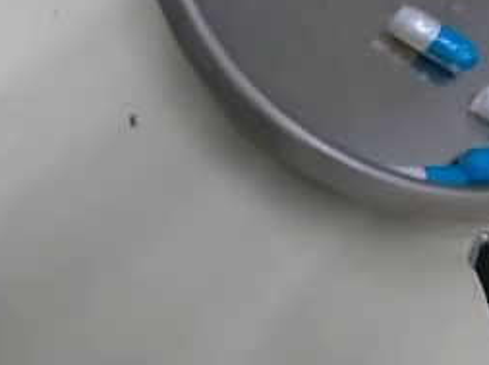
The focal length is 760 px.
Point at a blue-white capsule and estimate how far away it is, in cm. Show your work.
Pixel: (418, 29)
Edges: (394, 14), (474, 65)
Span in the image = sqrt((474 - 394)**2 + (65 - 14)**2) = 95 px
Physical span ~ 2.1 cm
Depth = focal length * physical span / span in the image = 760 * 2.1 / 95 = 16.8 cm
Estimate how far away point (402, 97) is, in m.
0.163
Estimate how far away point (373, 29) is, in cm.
16.6
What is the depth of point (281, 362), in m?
0.145
